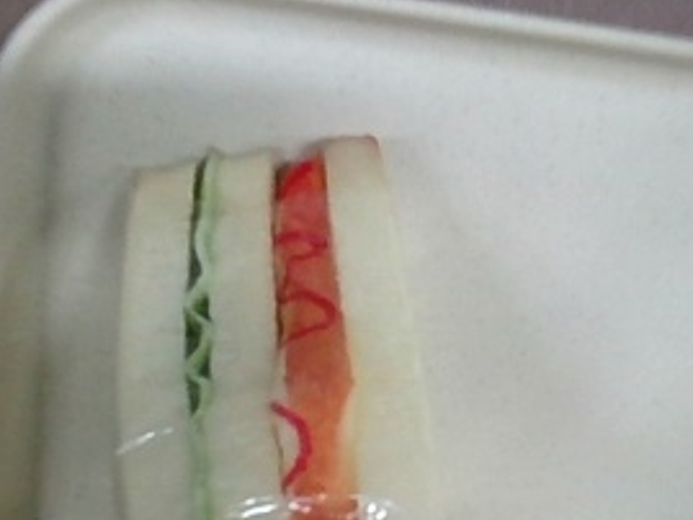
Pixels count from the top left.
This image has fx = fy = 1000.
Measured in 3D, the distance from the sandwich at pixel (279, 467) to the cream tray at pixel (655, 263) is 10.8 cm.
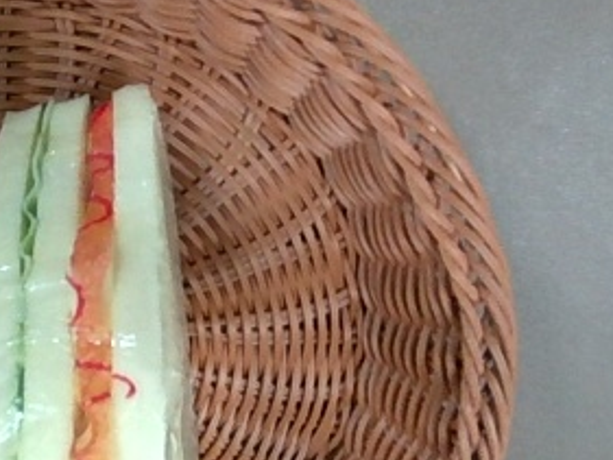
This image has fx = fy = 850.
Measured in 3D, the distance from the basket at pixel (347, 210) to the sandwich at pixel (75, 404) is 11.2 cm.
